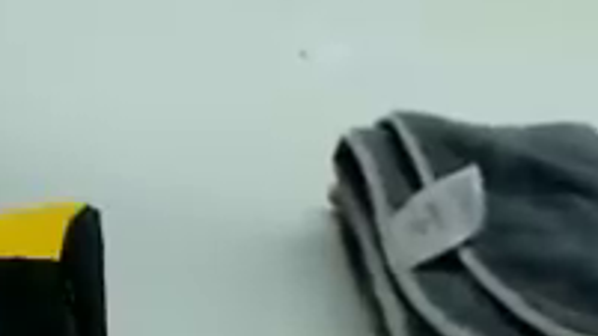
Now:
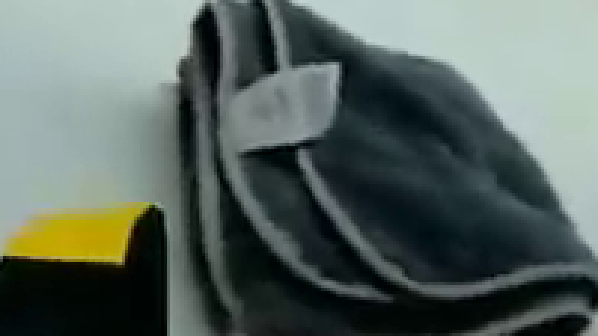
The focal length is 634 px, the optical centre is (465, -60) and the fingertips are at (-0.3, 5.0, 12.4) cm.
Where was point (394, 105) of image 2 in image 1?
[531, 178]
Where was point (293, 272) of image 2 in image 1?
out of view
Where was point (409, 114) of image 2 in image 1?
[547, 182]
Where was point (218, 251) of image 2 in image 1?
out of view
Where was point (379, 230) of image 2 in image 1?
[548, 301]
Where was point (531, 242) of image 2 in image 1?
out of view
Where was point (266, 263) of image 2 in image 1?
out of view
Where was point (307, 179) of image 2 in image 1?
[475, 274]
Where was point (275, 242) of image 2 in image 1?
out of view
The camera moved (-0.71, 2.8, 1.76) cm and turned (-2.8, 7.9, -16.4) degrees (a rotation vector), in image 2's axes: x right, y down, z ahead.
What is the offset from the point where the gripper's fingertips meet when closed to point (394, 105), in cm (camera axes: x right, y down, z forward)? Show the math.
In image 1: (531, 178)
Lens distortion: too large to triangulate
Depth by eye ≈ 29.3 cm
Right of the camera ≈ -3.4 cm
Down from the camera ≈ 7.9 cm
Offset = (right, down, depth) − fingertips = (-3.4, 7.9, 29.3) − (-0.3, 5.0, 12.4) = (-3.1, 2.9, 16.9) cm
Between the fingers? no
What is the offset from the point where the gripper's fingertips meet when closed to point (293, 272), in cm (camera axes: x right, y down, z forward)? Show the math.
In image 1: out of view, so can't triangulate
Depth by eye ≈ 18.4 cm
Right of the camera ≈ -5.7 cm
Down from the camera ≈ 11.1 cm
Offset = (right, down, depth) − fingertips = (-5.7, 11.1, 18.4) − (-0.3, 5.0, 12.4) = (-5.4, 6.1, 6.0) cm
Between the fingers? no
